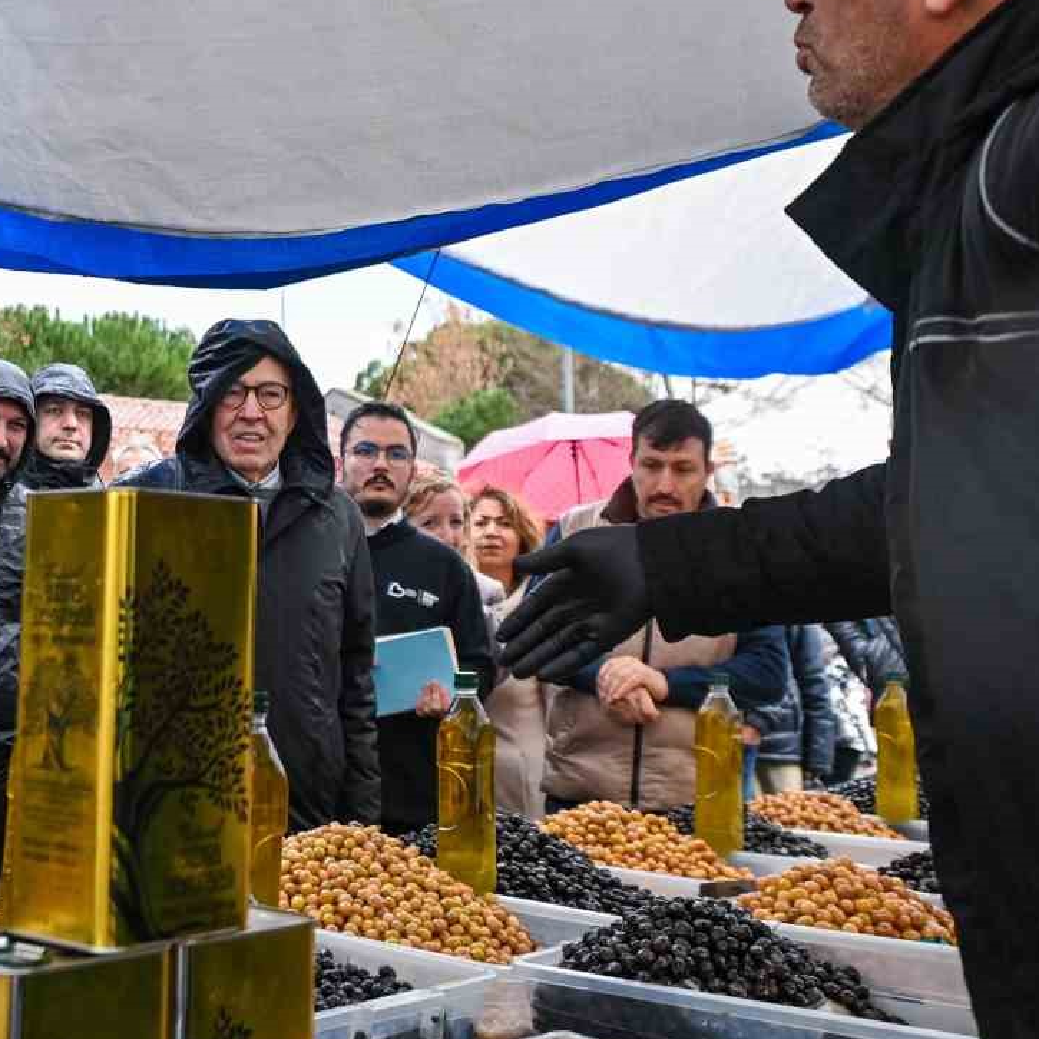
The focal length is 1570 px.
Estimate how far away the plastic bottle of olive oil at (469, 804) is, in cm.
279.9
